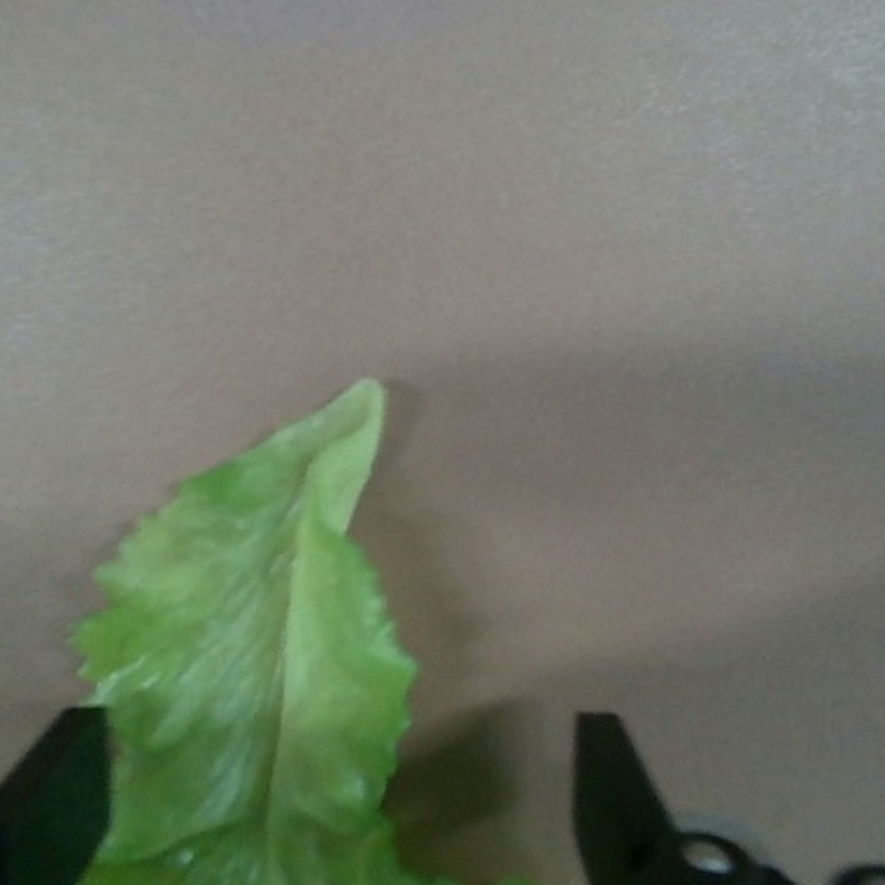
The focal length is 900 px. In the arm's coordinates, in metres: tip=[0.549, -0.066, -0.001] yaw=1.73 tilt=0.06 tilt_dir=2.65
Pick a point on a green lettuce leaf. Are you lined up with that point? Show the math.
Green lettuce leaf: pixel (250, 669)
Where the gripper would land: (349, 744)
Error right in the picture: about -0.016 m
Error up in the picture: about 0.021 m
Picture right, in the arm's axes = (cos(yaw), sin(yaw)) = (cos(1.73), sin(1.73)) = (-0.159, 0.987)
Picture up, in the arm's axes = (-sin(yaw), cos(yaw)) = (-0.987, -0.159)
Move = error right * picture right + error up * picture up = -0.016 * (-0.159, 0.987) + 0.021 * (-0.987, -0.159) = (-0.018, -0.019) m
New position = tip + move = (0.549, -0.066) + (-0.018, -0.019) = (0.531, -0.085) m
Length of the move = sqrt((-0.018)^2 + (-0.019)^2) = 0.026 m
Lined up (within 0.02 m)? 0.026 >= 0.02, so no
